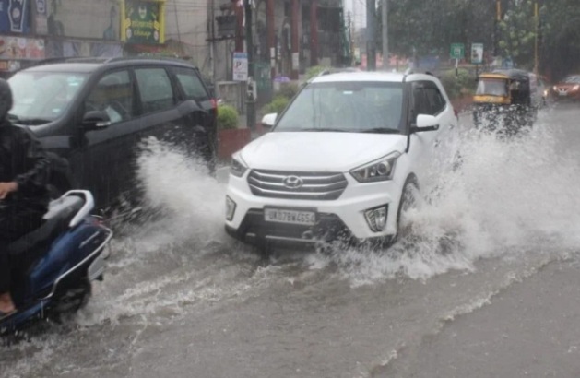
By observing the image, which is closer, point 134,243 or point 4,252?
point 4,252

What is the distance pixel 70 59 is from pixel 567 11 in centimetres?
4624

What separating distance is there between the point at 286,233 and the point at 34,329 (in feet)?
7.59

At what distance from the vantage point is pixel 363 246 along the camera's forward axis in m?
6.42

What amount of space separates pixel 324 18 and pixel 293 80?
1099 centimetres

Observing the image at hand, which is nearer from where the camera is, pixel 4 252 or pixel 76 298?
pixel 4 252

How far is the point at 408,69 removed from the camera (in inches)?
351

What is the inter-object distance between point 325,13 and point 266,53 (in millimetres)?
11165

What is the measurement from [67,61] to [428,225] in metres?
4.06

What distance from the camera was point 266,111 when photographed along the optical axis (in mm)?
19453

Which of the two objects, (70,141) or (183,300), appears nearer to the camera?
(183,300)

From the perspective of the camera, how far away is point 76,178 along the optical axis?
6.68 metres

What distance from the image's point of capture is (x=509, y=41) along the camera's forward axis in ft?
165

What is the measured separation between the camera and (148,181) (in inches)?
303

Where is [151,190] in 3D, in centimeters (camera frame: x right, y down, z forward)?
(-148, 1, 776)

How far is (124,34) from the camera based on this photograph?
2894 centimetres

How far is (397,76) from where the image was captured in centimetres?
814

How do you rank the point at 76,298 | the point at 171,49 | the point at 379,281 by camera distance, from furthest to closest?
1. the point at 171,49
2. the point at 379,281
3. the point at 76,298

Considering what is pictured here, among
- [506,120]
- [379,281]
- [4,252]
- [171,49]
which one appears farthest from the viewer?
[171,49]

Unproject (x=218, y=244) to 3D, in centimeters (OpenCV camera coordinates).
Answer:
(-73, 57, 738)

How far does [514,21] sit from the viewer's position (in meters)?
49.8

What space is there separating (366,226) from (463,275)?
928 mm

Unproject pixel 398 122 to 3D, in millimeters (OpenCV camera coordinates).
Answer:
(1111, -683, 7426)
